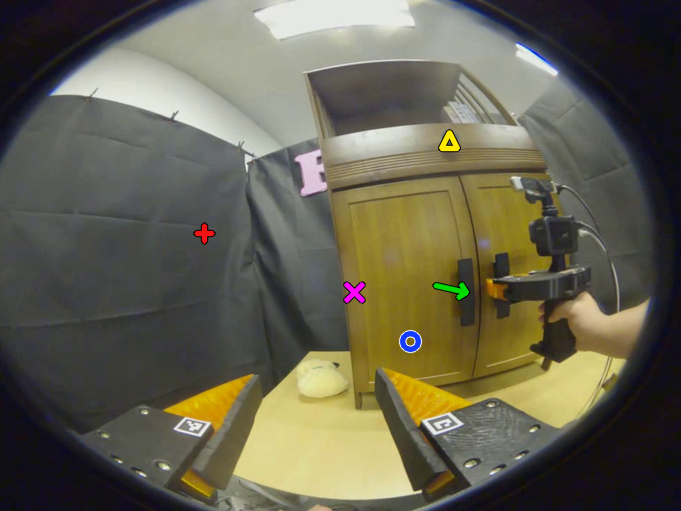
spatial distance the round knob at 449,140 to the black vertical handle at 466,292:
0.268 m
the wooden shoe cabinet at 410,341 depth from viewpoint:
0.324 m
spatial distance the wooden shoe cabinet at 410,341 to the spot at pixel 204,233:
0.898 m
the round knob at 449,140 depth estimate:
0.292 m
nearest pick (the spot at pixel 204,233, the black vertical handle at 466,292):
The black vertical handle at 466,292
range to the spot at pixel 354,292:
0.343 m
